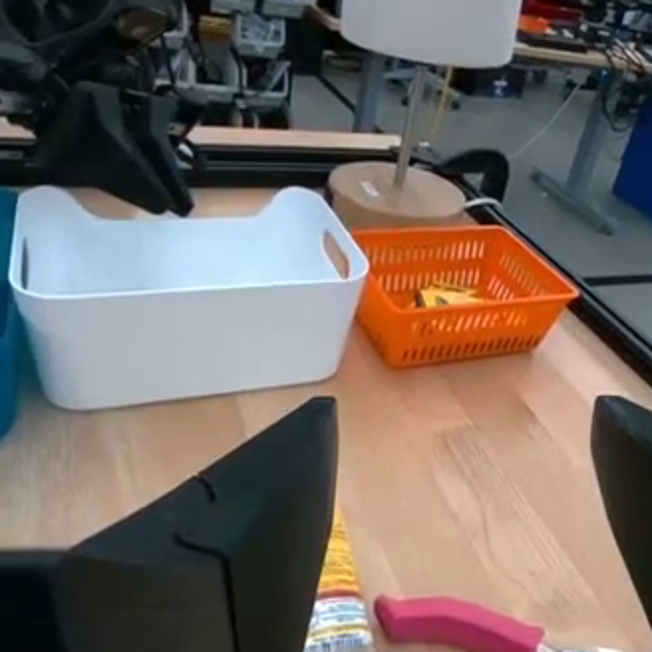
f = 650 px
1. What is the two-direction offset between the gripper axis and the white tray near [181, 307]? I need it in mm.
Left: 129 millimetres, then down: 63 millimetres
